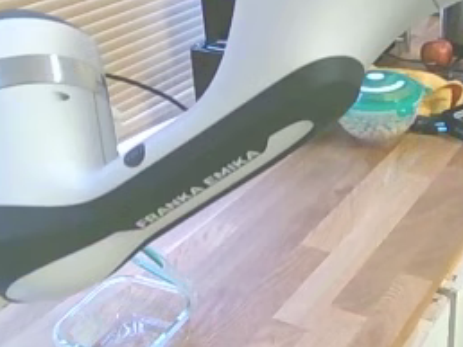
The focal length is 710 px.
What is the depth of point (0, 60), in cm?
41.7
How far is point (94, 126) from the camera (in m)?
0.429
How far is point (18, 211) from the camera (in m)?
0.387
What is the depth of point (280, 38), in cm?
34.5
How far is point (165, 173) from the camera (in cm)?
36.8
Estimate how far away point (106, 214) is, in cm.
37.9
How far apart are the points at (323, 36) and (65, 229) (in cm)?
17.2
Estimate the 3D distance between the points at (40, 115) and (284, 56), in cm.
15.8
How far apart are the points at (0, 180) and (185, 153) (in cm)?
11.3
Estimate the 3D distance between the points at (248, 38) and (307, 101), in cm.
4.3
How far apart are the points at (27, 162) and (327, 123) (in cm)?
16.9
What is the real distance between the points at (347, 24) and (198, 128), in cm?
9.2
